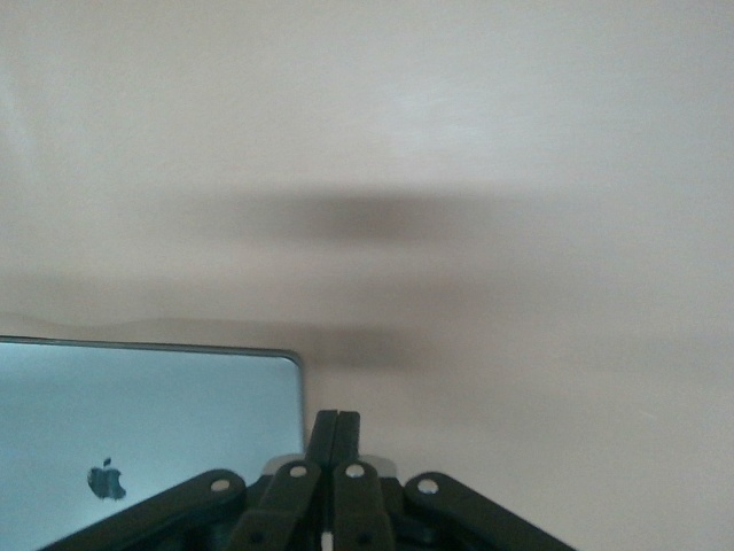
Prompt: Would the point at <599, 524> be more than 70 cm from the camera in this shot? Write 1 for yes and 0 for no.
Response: 0

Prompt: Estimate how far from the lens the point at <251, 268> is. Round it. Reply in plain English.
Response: About 28 cm.

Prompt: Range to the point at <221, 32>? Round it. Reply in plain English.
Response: It's roughly 25 cm from the lens.

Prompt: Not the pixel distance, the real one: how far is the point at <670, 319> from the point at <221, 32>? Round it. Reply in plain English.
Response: 31 cm or so.

